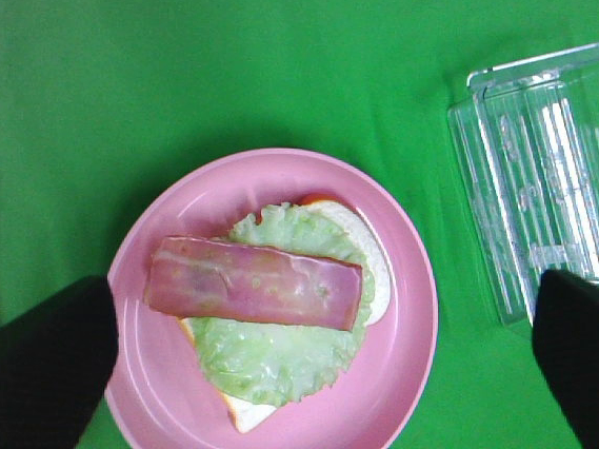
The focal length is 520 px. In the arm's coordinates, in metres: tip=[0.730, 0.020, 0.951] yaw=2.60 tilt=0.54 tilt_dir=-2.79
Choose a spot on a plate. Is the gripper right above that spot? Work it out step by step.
Plate: at (164, 406)
Where the gripper would land: (202, 240)
Offset right in the image ≈ -0.015 m
Offset up in the image ≈ -0.097 m
Image right, in the arm's axes = (cos(yaw), sin(yaw)) = (cos(2.60), sin(2.60)) = (-0.857, 0.516)
Image up, in the arm's axes = (-sin(yaw), cos(yaw)) = (-0.516, -0.857)
Move = offset right × image right + offset up × image up = -0.015 × (-0.857, 0.516) + (-0.097) × (-0.516, -0.857) = (0.063, 0.075) m
Target = tip + move = (0.730, 0.020) + (0.063, 0.075) = (0.793, 0.095) m
Length of the move = √(0.063² + 0.075²) = 0.098 m
Lined up (within 0.02 m)? 0.098 ≥ 0.02, so no
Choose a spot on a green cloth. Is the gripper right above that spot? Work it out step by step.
Green cloth: at (148, 61)
Where the gripper would land: (202, 240)
Offset right in the image ≈ -0.030 m
Offset up in the image ≈ 0.107 m
Image right, in the arm's axes = (cos(yaw), sin(yaw)) = (cos(2.60), sin(2.60)) = (-0.857, 0.516)
Image up, in the arm's axes = (-sin(yaw), cos(yaw)) = (-0.516, -0.857)
Move = offset right × image right + offset up × image up = -0.030 × (-0.857, 0.516) + 0.107 × (-0.516, -0.857) = (-0.030, -0.107) m
Target = tip + move = (0.730, 0.020) + (-0.030, -0.107) = (0.700, -0.087) m
Length of the move = √((-0.030)² + (-0.107)²) = 0.111 m
Lined up (within 0.02 m)? 0.111 ≥ 0.02, so no
